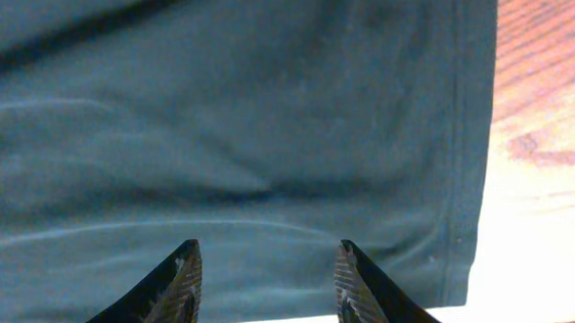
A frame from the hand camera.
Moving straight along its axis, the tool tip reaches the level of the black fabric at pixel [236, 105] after 0.110 m.
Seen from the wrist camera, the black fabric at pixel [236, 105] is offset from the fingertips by 0.019 m left.
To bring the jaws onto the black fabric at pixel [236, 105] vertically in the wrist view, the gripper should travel 0.012 m up.
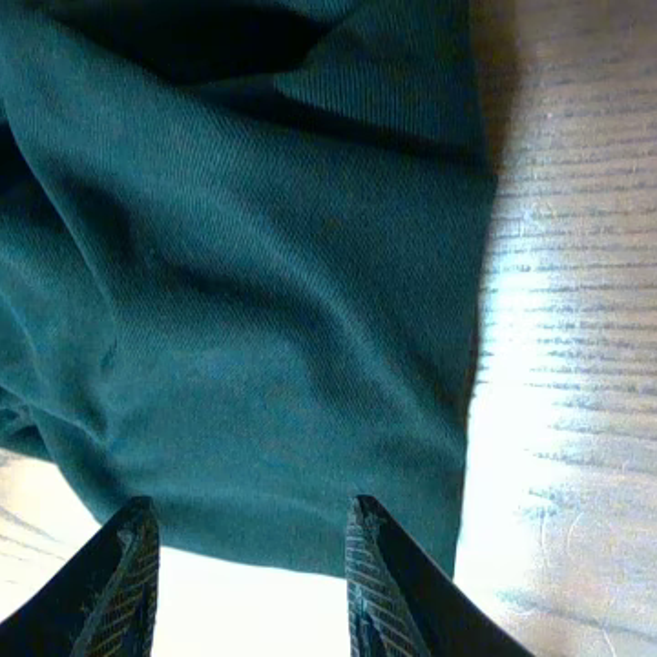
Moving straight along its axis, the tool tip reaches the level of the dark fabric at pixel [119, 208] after 0.085 m.
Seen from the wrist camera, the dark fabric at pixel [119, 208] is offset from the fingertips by 0.036 m left.
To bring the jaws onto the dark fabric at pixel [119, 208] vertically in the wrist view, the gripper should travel 0.034 m up.
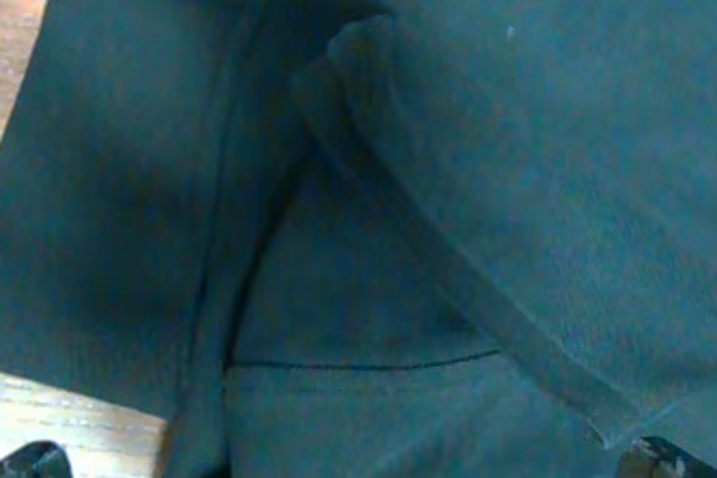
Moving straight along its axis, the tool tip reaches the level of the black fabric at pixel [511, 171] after 0.146 m.
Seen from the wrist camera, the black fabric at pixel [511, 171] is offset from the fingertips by 0.054 m right.
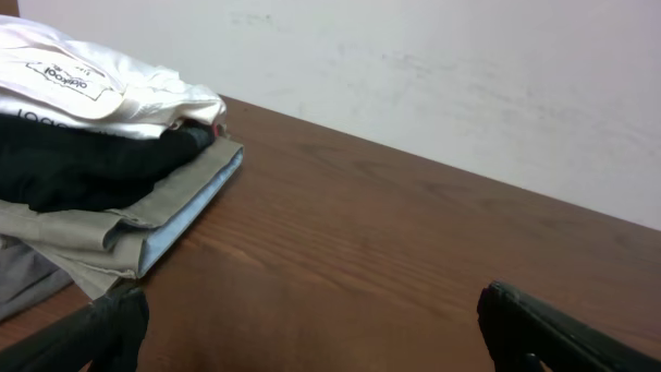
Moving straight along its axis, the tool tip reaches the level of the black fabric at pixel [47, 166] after 0.142 m.
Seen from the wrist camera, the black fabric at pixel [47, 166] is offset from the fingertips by 0.179 m left.
